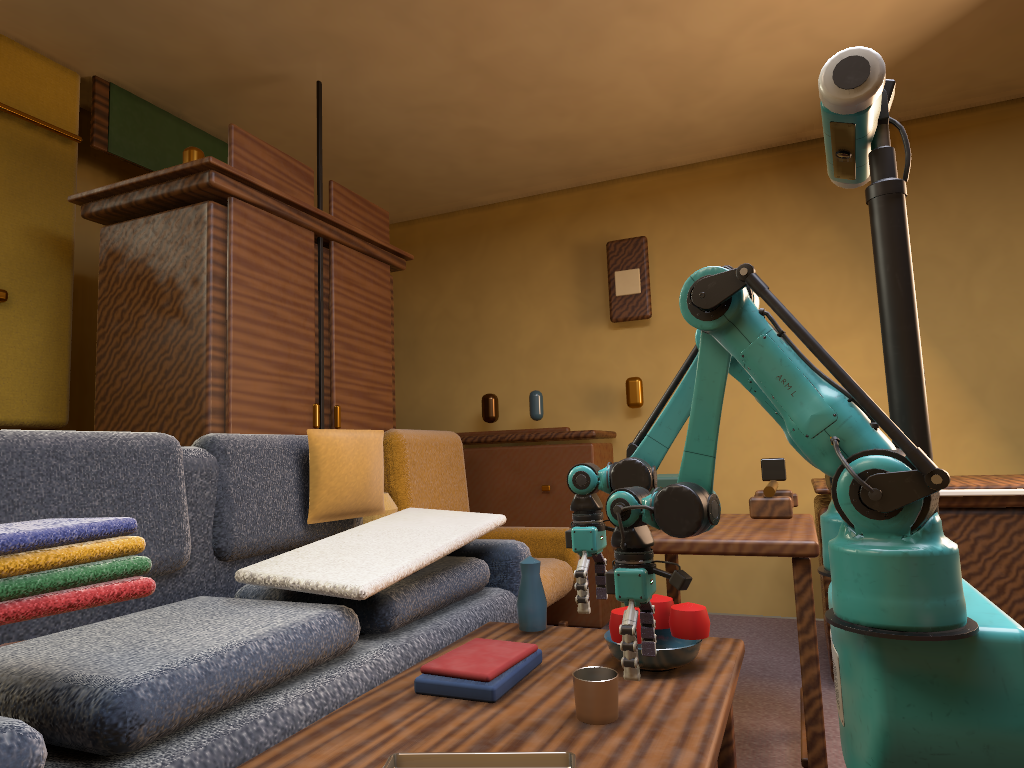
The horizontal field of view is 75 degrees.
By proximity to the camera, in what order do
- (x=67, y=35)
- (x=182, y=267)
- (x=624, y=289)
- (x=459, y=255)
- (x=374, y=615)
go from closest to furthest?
(x=374, y=615) → (x=182, y=267) → (x=67, y=35) → (x=624, y=289) → (x=459, y=255)

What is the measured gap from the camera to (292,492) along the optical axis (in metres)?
2.512

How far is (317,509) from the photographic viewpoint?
8.285 ft

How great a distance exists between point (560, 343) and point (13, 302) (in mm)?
3290

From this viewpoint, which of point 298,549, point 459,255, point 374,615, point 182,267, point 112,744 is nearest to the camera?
point 112,744

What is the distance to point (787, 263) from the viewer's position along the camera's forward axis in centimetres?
440.3

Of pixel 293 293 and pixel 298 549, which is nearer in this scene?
pixel 298 549

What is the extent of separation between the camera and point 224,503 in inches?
87.44

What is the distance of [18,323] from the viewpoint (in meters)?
3.020

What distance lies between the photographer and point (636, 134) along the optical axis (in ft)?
13.929

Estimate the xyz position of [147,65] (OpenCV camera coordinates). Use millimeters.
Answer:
(-1827, -1597, 3325)

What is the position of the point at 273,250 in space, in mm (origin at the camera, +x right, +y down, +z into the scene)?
(-1071, -600, 2979)

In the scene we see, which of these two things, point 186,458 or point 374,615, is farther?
point 186,458

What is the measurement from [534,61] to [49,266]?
8.475 ft

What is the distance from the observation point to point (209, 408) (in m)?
2.627

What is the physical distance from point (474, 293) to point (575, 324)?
2.950 feet

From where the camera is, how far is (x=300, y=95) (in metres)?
3.648

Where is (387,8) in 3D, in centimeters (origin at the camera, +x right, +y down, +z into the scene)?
(-55.8, -168.2, 297.1)

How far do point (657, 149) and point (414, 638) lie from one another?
12.019ft

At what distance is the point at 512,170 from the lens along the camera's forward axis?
4713mm

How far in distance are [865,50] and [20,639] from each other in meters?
2.148

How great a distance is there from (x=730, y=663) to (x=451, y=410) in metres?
3.742
